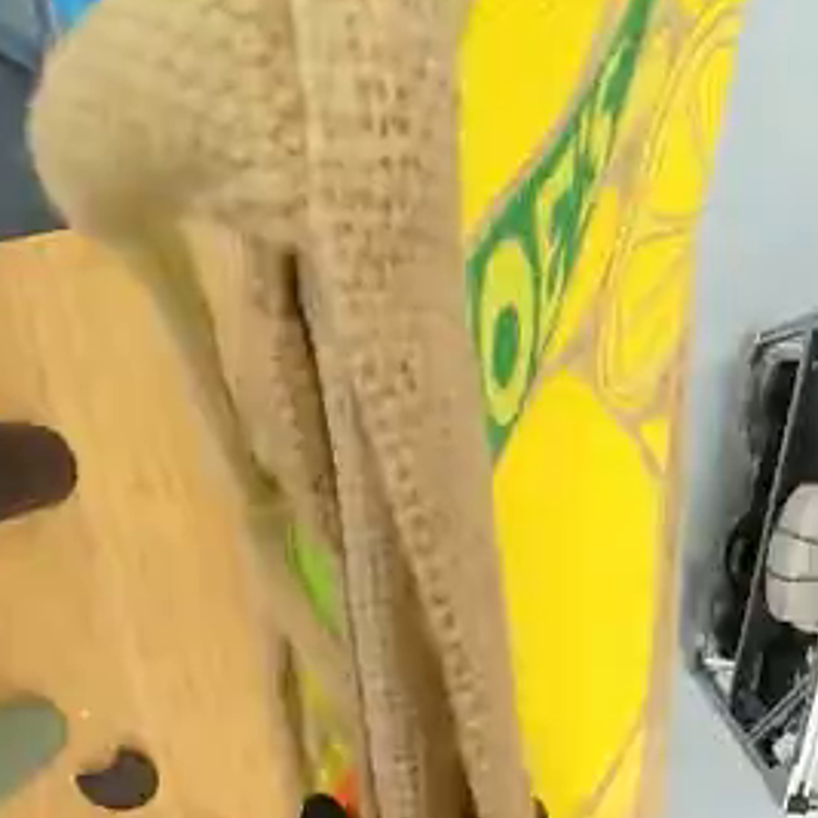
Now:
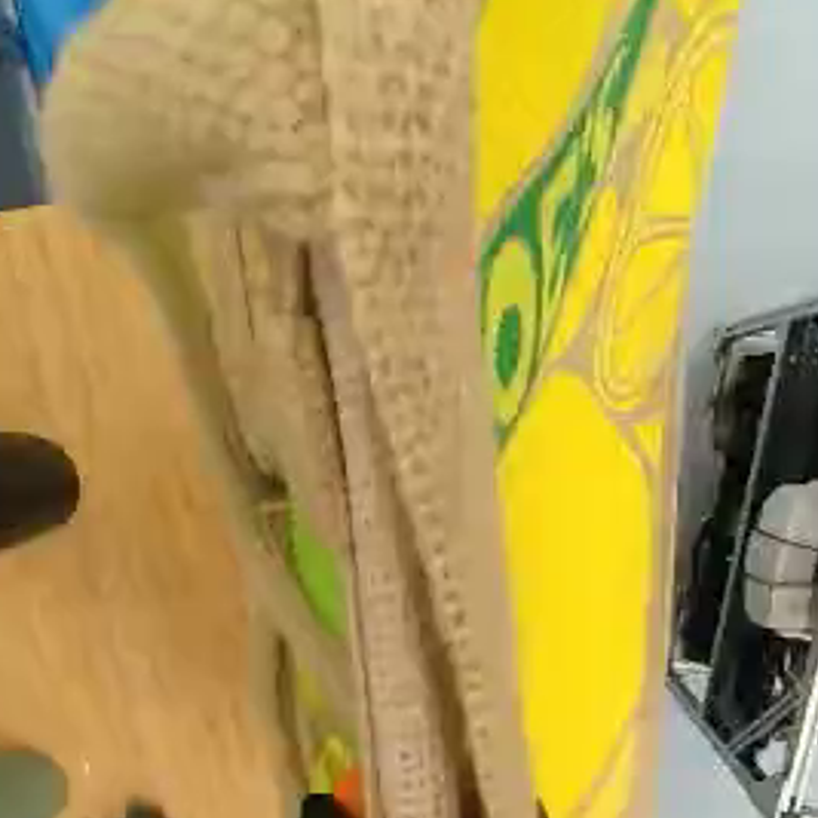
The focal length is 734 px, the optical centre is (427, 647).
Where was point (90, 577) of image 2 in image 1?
[91, 549]
